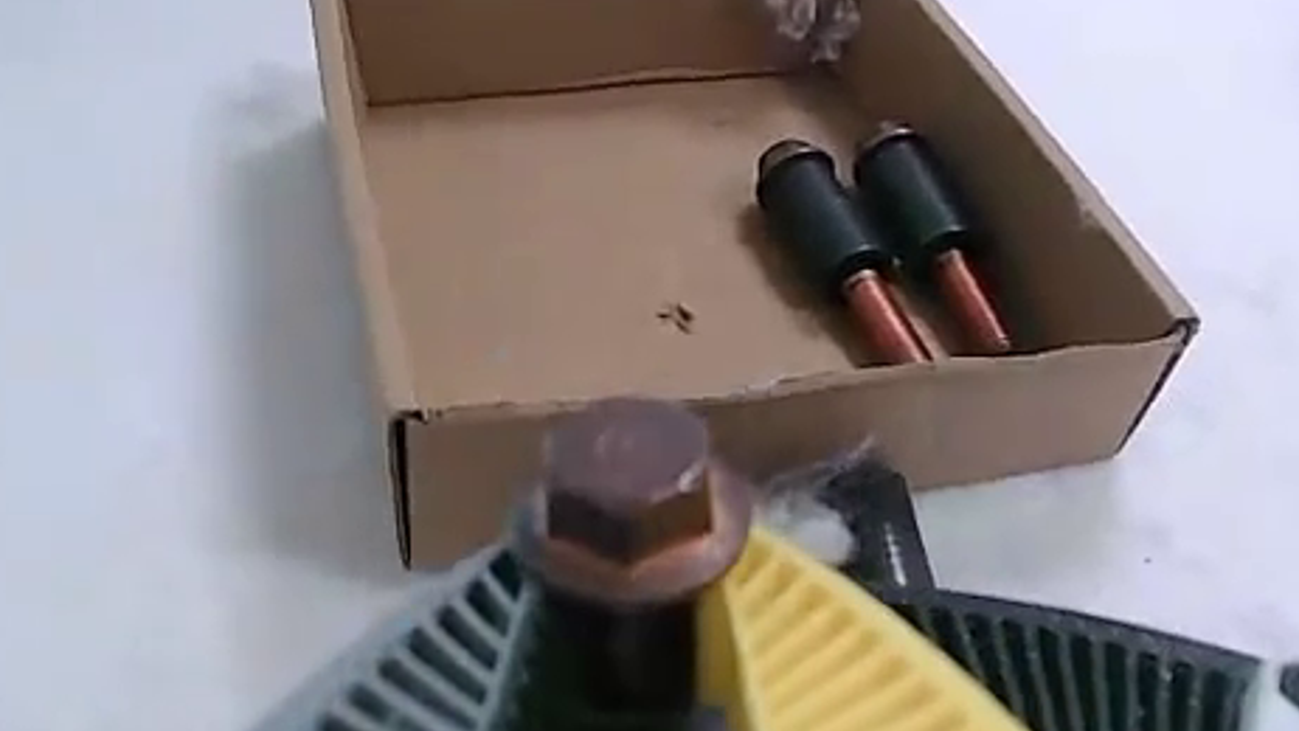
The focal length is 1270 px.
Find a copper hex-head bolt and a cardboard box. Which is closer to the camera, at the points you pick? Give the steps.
Copper hex-head bolt: pixel (634, 521), depth ≈ 11.2 cm
Cardboard box: pixel (552, 127), depth ≈ 38.0 cm
Depths: 11.2 < 38.0
Closer: copper hex-head bolt
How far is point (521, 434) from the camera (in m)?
0.25
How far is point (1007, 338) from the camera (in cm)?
32.3
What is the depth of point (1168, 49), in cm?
42.0
